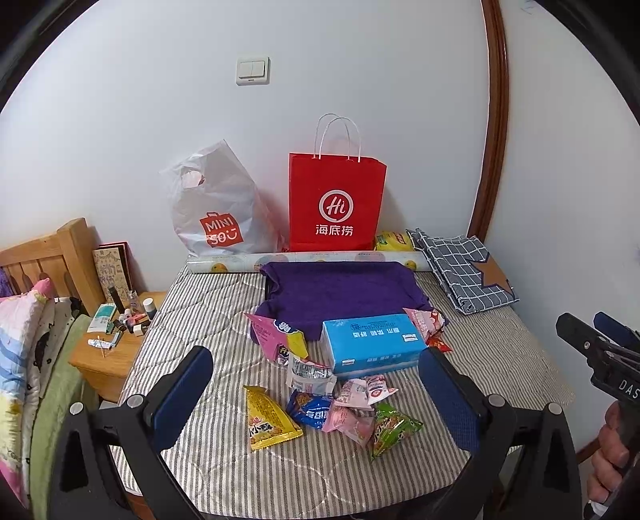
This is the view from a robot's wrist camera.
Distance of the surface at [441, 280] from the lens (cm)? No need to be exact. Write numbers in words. Fifty-nine centimetres.
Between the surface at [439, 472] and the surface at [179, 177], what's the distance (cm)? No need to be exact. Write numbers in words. Seventy centimetres.
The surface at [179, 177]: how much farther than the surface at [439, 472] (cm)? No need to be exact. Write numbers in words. Twenty-one centimetres.
